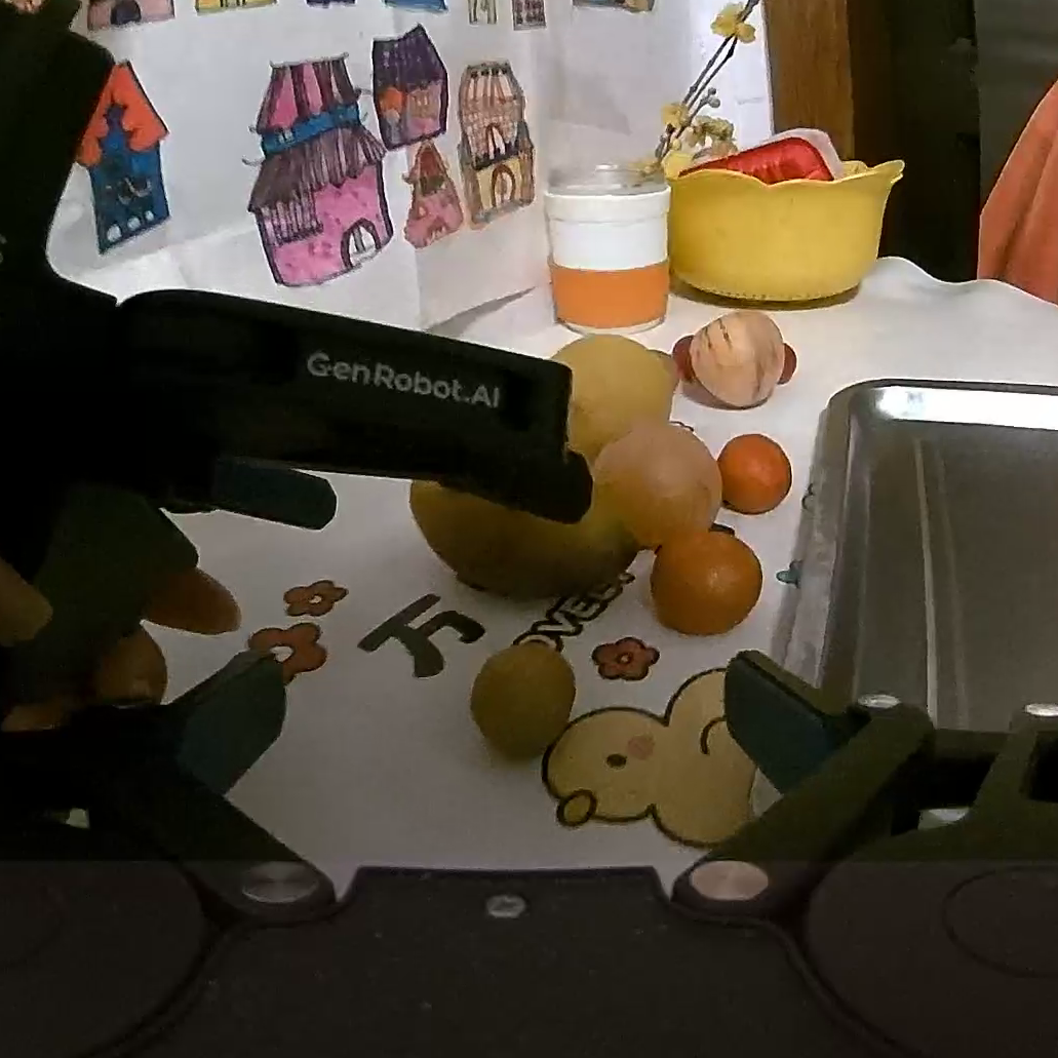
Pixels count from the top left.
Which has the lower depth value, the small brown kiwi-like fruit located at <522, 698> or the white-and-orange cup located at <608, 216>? small brown kiwi-like fruit
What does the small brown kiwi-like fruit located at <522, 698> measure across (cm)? 2.6
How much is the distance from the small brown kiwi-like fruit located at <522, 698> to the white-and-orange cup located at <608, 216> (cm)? 35.7
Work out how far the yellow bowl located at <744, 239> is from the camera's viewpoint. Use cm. 48.5
